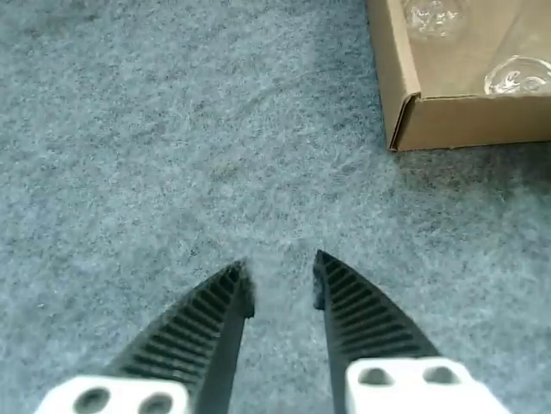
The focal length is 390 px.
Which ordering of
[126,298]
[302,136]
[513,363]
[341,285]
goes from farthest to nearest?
[302,136]
[126,298]
[513,363]
[341,285]

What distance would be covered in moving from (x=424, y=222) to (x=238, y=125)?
0.10 meters

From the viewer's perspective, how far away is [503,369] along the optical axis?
5.58 inches

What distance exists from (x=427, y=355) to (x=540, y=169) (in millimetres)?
126

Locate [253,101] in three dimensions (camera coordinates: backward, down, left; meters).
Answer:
(-0.196, -0.052, 0.010)

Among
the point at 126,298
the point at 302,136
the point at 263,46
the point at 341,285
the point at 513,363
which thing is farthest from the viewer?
the point at 263,46

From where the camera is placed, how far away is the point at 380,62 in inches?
7.19

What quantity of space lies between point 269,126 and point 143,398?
0.14 meters

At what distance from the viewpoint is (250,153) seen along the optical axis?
0.18m

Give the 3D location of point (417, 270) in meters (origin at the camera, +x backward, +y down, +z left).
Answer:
(-0.157, 0.026, -0.058)

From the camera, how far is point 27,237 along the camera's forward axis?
0.593 ft

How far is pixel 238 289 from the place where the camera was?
11.3 cm

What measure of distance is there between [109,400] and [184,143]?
137 mm

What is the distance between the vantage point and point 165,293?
0.16 metres

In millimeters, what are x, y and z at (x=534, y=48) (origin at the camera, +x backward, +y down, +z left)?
(-191, -77, -128)

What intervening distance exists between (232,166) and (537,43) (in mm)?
163

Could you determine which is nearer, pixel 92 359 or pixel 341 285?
pixel 341 285

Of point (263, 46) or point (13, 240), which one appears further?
point (263, 46)

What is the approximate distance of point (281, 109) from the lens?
193 millimetres

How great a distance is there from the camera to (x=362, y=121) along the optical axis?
0.608ft

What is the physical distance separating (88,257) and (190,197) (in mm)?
52

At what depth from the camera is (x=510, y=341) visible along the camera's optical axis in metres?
0.14

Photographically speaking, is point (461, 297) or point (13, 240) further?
point (13, 240)
